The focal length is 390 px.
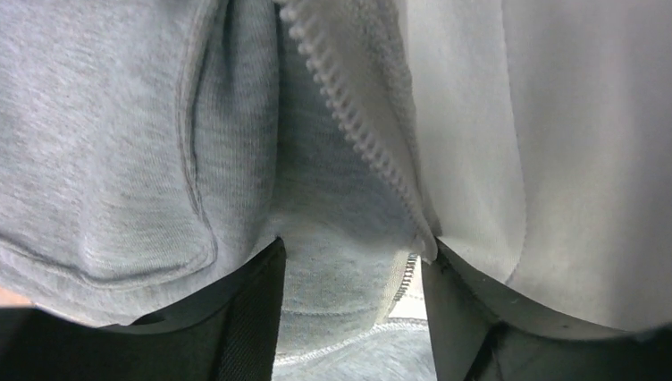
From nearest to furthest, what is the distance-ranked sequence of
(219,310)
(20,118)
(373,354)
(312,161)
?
(219,310) → (312,161) → (20,118) → (373,354)

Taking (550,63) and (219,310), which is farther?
(550,63)

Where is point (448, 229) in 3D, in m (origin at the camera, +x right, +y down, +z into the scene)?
(0.046, 0.016, 0.155)

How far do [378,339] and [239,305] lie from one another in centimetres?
14.3

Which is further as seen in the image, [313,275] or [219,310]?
[313,275]

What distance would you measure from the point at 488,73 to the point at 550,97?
2.4cm

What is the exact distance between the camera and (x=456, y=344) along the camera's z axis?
9.5cm

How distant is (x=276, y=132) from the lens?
0.118 m

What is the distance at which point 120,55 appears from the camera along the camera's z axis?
0.394 feet

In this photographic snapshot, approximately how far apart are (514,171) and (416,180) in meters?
0.045

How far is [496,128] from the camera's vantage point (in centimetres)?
14.3

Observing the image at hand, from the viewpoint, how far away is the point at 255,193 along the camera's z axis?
0.404 ft

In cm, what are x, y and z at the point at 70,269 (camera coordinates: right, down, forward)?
(-10.4, 3.1, 15.5)

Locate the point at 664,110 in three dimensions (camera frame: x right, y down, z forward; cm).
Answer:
(11.2, -2.7, 12.4)

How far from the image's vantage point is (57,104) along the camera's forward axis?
0.463 ft

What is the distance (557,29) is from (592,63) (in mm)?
17

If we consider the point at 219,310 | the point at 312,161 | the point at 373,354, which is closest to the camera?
the point at 219,310

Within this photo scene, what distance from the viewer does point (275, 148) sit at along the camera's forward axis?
121 millimetres

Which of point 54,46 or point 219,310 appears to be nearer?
point 219,310

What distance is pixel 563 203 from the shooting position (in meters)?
0.148

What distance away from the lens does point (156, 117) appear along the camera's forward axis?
0.113 meters

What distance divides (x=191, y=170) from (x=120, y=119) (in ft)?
0.086

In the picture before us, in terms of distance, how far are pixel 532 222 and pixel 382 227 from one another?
0.217 ft
